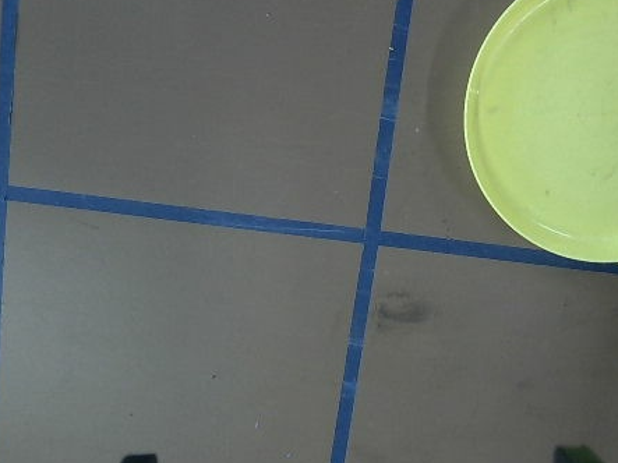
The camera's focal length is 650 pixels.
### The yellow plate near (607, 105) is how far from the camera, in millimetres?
404 millimeters

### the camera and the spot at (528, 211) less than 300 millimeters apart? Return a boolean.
false

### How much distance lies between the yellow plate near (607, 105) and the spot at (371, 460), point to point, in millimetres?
283 millimeters

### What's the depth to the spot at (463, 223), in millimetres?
421 millimeters

